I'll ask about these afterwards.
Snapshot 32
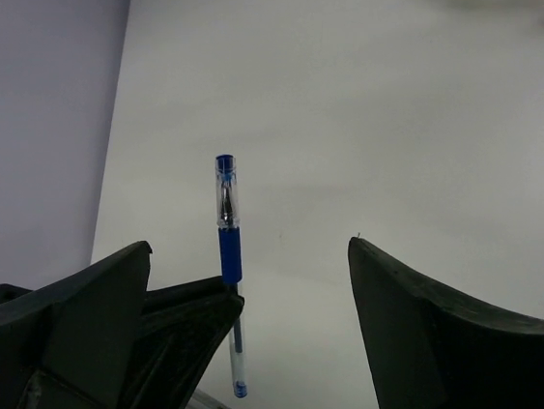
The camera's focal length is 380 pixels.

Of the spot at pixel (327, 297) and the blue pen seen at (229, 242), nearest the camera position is the blue pen seen at (229, 242).
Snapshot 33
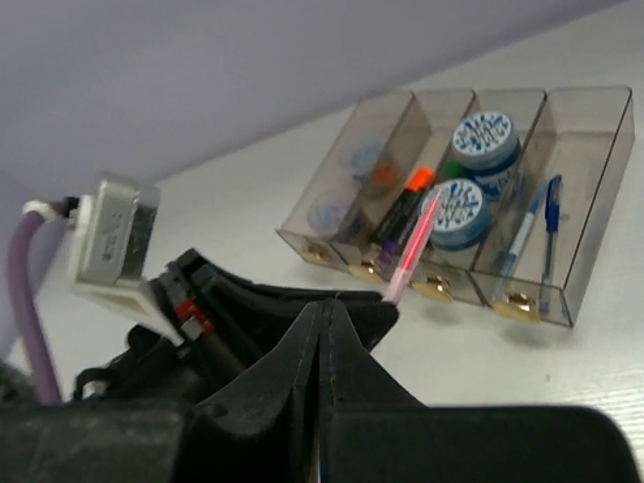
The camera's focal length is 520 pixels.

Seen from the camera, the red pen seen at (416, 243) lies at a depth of 31.2 cm.
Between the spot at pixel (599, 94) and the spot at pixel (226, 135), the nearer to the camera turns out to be the spot at pixel (599, 94).
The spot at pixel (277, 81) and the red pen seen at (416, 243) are 53.1 cm apart.
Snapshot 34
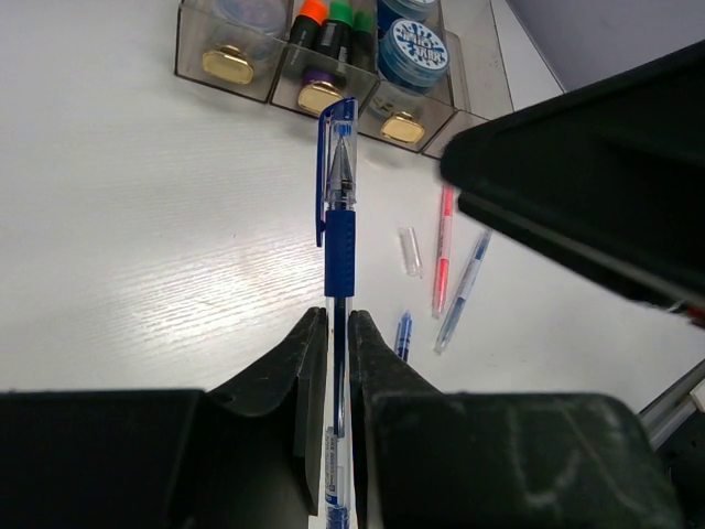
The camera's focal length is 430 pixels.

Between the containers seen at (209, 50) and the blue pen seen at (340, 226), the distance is 27.1 cm.
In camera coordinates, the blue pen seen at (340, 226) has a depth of 14.0 cm.
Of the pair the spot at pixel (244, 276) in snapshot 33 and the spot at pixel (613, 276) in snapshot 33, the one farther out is the spot at pixel (244, 276) in snapshot 33.
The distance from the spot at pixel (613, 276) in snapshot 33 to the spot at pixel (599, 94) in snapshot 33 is 18.2 cm.
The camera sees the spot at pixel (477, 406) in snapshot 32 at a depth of 6.4 cm.
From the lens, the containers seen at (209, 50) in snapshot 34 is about 33.2 cm away.
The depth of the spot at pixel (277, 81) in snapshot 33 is 77.0 cm.
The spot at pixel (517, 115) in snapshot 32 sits 26.7 cm from the camera.
